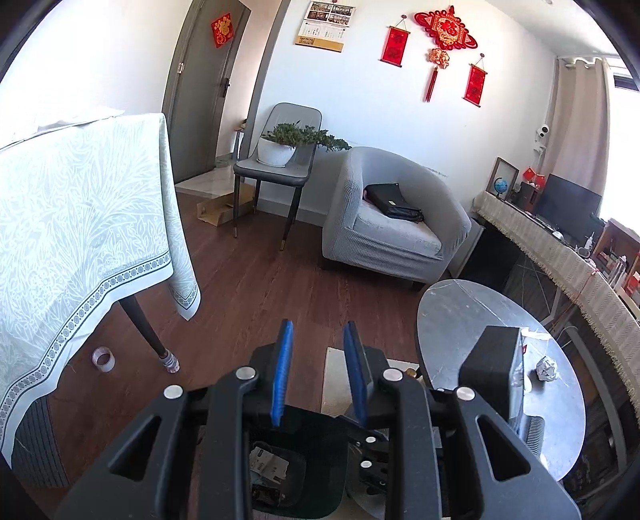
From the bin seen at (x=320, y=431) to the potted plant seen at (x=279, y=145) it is 126.9 centimeters.
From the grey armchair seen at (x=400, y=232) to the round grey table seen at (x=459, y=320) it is 81.1 centimeters.
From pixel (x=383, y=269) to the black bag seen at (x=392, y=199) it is 41.8 centimeters.
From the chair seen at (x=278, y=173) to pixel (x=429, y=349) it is 114.7 centimeters.
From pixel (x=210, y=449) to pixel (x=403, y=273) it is 127.8 centimeters.
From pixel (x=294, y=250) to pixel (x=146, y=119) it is 120.8 centimeters.
